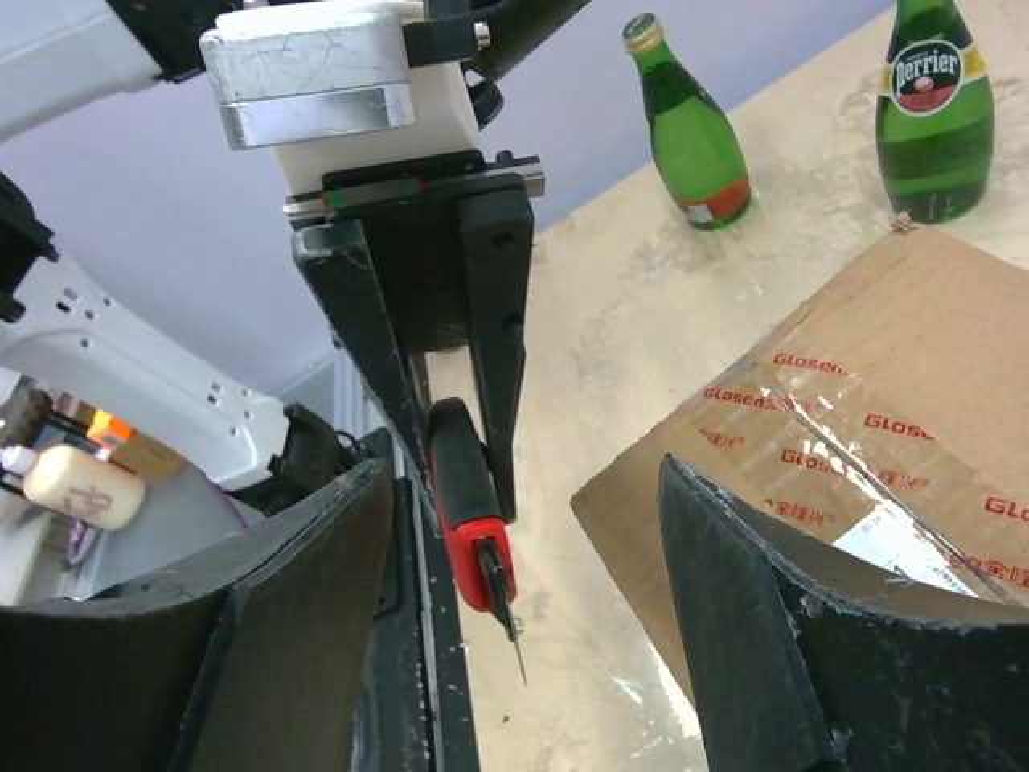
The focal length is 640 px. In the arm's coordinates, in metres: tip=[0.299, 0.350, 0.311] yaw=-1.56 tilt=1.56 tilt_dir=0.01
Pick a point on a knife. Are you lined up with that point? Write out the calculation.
Knife: pixel (467, 515)
Spot straight below the gripper: (792, 720)
Offset right in the picture ≈ -0.022 m
Offset up in the picture ≈ -0.001 m
Picture right, in the arm's axes = (cos(yaw), sin(yaw)) = (cos(-1.56), sin(-1.56)) = (0.011, -1.000)
Picture up, in the arm's axes = (-sin(yaw), cos(yaw)) = (1.000, 0.011)
Move = offset right × picture right + offset up × picture up = -0.022 × (0.011, -1.000) + (-0.001) × (1.000, 0.011) = (-0.001, 0.022) m
Target = tip + move = (0.299, 0.350) + (-0.001, 0.022) = (0.298, 0.372) m
Distance to move = √((-0.001)² + 0.022²) = 0.022 m
Lined up (within 0.02 m)? 0.022 ≥ 0.02, so no
